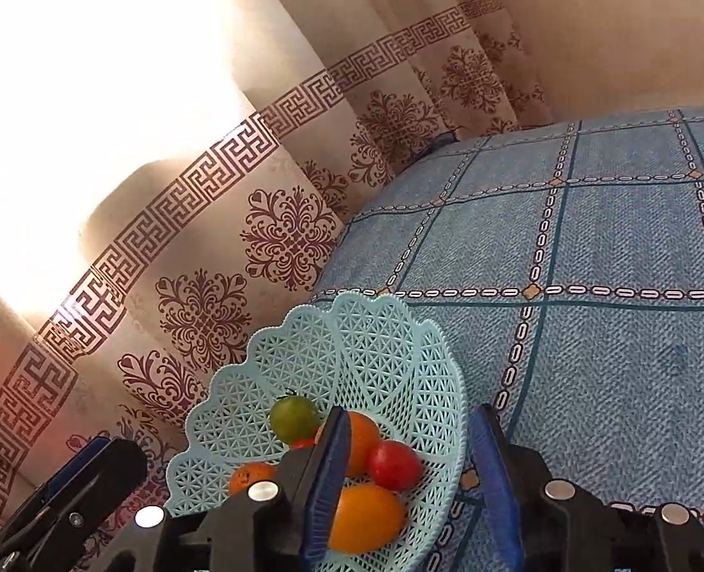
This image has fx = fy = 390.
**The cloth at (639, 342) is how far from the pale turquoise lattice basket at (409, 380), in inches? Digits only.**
5.4

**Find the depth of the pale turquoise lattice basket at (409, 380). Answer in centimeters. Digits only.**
22.8

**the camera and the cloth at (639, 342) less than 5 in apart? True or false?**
false

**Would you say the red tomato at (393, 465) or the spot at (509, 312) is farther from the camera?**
spot at (509, 312)

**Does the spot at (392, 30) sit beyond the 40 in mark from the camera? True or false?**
false

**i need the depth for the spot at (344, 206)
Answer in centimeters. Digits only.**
53.4

